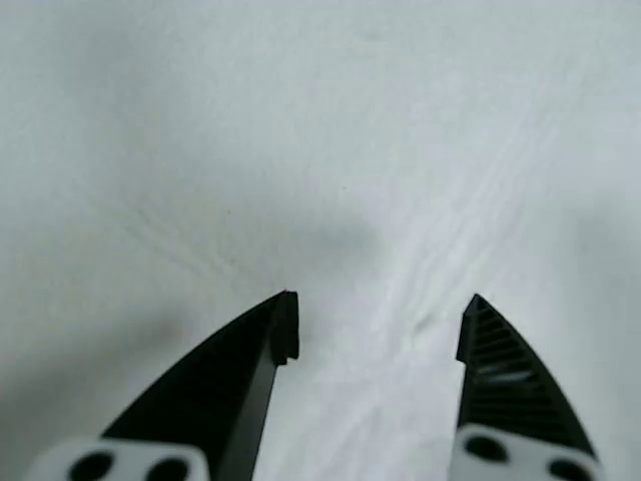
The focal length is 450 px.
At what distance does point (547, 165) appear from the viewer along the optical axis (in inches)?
7.43

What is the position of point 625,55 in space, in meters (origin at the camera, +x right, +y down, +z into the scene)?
(0.140, -0.085, 0.208)

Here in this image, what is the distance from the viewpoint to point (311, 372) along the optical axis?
0.16 meters

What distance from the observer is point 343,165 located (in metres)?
0.18

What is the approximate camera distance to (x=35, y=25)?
192mm

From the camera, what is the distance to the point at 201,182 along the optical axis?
0.18m

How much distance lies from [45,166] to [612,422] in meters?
0.23

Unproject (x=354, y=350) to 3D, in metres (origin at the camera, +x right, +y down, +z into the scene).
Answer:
(0.012, 0.040, 0.163)

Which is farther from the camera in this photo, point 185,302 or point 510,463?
point 185,302

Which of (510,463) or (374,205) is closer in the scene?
(510,463)

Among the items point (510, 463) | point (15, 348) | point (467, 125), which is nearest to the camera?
point (510, 463)

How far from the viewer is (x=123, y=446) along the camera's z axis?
75 mm

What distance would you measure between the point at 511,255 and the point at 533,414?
0.332 feet

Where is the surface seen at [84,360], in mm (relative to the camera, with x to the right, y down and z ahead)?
(-82, 41, 157)

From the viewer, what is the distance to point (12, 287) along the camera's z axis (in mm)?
162

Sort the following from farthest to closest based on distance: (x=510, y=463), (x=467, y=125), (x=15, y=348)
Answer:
1. (x=467, y=125)
2. (x=15, y=348)
3. (x=510, y=463)

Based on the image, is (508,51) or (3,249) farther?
(508,51)

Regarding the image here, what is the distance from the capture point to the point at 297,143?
184mm

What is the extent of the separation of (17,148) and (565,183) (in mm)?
219

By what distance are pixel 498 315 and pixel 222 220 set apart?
104 mm

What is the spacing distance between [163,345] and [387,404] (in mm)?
81

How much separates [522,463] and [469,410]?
0.051 ft

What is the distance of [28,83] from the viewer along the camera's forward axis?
0.605ft
